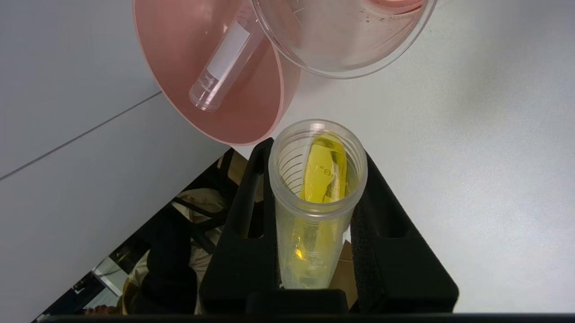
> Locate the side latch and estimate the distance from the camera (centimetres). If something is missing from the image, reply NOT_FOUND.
NOT_FOUND
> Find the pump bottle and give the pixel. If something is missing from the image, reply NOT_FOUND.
NOT_FOUND
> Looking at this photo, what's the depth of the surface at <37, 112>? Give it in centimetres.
28.5
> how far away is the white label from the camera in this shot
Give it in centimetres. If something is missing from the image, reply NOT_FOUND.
24.1
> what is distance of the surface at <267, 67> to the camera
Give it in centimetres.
27.6
